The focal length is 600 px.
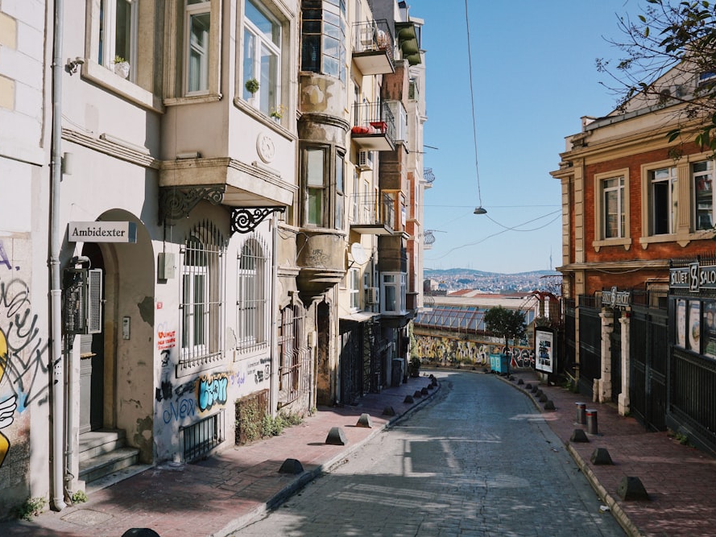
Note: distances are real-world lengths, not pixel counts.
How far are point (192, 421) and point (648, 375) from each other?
33.9ft

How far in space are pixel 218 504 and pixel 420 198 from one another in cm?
3023

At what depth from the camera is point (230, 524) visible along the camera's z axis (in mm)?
6792

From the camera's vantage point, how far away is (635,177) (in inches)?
819

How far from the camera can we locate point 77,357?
713 centimetres

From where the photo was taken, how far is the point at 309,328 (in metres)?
15.9

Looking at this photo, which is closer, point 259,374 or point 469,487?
point 469,487

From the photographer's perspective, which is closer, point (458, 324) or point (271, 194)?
point (271, 194)

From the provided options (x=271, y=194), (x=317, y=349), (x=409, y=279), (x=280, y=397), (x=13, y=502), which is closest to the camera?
(x=13, y=502)

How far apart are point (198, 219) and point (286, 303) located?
4941 mm

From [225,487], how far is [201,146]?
4961mm

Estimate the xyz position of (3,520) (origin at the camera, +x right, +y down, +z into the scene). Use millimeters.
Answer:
(-3645, 2593, 6098)

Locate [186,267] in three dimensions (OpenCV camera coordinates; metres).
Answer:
(-2.80, -0.01, 9.68)

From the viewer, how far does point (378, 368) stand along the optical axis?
25303 mm

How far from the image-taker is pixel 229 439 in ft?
35.2

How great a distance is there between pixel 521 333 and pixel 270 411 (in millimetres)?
29561

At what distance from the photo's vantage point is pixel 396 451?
38.7 ft

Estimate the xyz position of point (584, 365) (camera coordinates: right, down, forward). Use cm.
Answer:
(816, 349, 2152)

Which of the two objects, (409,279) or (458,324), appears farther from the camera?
(458,324)

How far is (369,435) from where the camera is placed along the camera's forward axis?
1315cm

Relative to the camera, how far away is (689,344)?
1112cm

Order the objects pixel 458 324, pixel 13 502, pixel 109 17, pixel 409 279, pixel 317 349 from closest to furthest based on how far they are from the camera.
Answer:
pixel 13 502 → pixel 109 17 → pixel 317 349 → pixel 409 279 → pixel 458 324

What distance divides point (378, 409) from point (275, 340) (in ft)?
22.5
